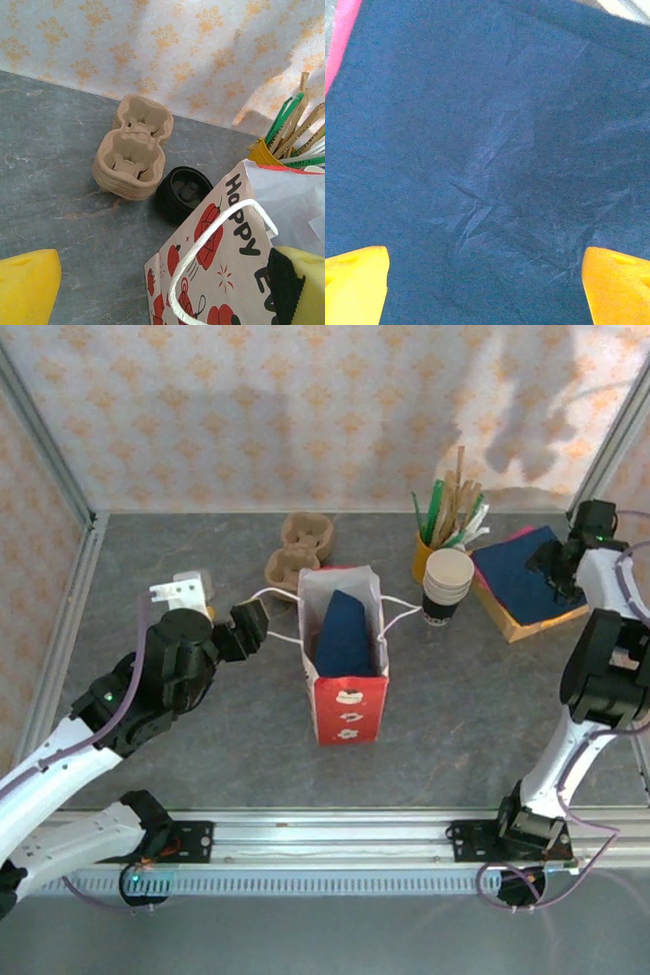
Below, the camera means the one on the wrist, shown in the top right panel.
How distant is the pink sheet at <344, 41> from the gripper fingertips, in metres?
Approx. 0.154 metres
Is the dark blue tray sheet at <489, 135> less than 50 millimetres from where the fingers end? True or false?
False
